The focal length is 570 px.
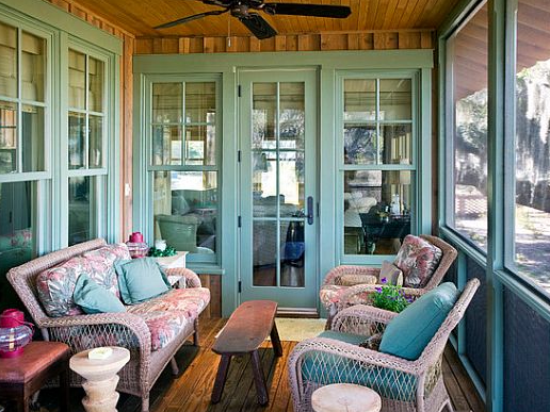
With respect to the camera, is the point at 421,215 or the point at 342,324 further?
the point at 421,215

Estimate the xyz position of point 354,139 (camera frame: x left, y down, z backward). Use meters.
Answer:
(-0.74, -0.62, -5.36)

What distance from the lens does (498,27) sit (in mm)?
3160

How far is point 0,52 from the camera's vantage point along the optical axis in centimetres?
359

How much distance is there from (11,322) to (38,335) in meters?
0.74

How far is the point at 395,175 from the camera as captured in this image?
5329mm

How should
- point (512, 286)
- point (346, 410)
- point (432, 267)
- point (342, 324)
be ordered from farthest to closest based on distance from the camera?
point (432, 267) → point (342, 324) → point (512, 286) → point (346, 410)

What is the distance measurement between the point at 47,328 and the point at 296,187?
2.75 metres

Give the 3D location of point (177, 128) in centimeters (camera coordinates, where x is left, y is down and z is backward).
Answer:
(94, -75, -556)

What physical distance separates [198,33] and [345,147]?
1.73 meters

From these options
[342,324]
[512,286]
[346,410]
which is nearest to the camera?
[346,410]

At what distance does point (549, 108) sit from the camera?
8.18 ft

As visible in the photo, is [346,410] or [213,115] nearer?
[346,410]

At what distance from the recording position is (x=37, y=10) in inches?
152

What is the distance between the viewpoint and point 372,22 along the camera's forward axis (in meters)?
4.94

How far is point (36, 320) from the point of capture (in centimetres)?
337

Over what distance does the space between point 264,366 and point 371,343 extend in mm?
1318

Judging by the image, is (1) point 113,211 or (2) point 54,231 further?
(1) point 113,211

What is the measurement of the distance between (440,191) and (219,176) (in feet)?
6.79

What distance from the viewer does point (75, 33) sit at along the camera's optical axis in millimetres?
4372

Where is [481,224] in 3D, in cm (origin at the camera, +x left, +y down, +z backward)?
(-139, 12, -383)

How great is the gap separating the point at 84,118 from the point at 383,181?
267cm

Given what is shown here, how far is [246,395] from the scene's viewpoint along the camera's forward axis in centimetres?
358
